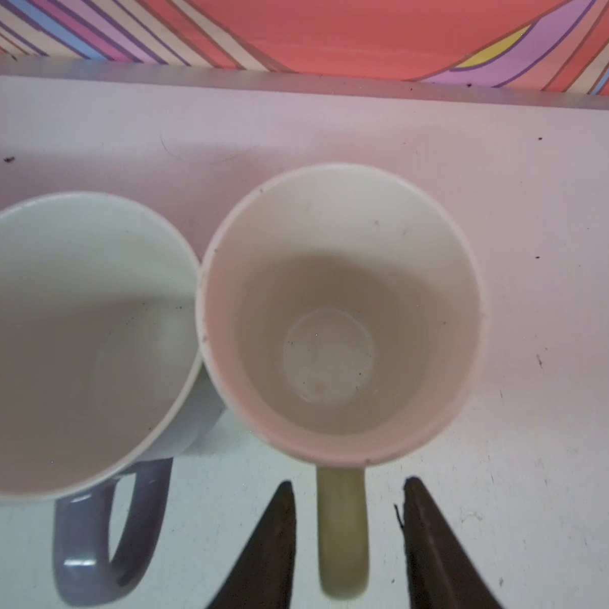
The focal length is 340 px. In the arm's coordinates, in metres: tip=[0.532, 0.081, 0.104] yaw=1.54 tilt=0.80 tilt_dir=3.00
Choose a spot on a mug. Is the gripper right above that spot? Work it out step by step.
Mug: at (345, 373)
Spot straight below the gripper: (349, 498)
Error right in the picture ≈ 0.008 m
Error up in the picture ≈ 0.045 m
Picture right, in the arm's axes = (cos(yaw), sin(yaw)) = (cos(1.54), sin(1.54)) = (0.031, 1.000)
Picture up, in the arm's axes = (-sin(yaw), cos(yaw)) = (-1.000, 0.031)
Move = error right · picture right + error up · picture up = 0.008 · (0.031, 1.000) + 0.045 · (-1.000, 0.031) = (-0.045, 0.009) m
Target = tip + move = (0.532, 0.081) + (-0.045, 0.009) = (0.487, 0.090) m
Length of the move = √((-0.045)² + 0.009²) = 0.046 m
Lined up (within 0.02 m)? 0.046 ≥ 0.02, so no
